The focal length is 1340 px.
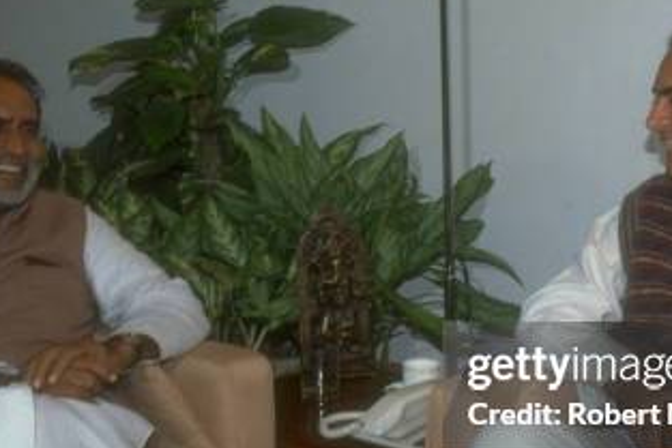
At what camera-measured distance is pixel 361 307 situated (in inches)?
91.8

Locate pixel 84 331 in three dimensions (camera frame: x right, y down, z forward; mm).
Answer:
(-404, 173, 2145)

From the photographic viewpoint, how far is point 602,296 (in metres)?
1.99

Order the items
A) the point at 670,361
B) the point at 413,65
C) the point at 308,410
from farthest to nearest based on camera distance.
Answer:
the point at 413,65 → the point at 308,410 → the point at 670,361

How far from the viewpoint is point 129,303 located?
2183mm

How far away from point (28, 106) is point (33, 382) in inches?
18.9

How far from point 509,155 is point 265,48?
0.55 m

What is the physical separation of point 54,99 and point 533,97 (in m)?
1.21

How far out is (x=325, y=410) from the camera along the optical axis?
2238 mm

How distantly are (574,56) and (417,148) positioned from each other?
414 millimetres

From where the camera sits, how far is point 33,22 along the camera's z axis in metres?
3.18

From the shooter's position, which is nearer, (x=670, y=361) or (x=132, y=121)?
(x=670, y=361)

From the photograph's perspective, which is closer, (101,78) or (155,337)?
(155,337)

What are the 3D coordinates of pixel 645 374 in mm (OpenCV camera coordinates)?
(440, 214, 1906)

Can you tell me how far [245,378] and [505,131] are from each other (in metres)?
0.81

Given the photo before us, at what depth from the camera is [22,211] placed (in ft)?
7.01

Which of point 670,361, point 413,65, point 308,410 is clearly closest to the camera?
point 670,361

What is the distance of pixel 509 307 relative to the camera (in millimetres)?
2538

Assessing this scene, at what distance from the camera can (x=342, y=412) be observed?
2.21 m

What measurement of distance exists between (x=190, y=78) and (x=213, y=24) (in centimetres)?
14

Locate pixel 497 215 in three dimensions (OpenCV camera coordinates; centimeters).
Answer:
(32, -2, 266)

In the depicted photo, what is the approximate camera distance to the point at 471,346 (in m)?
2.40

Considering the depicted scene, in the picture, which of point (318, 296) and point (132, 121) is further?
point (132, 121)
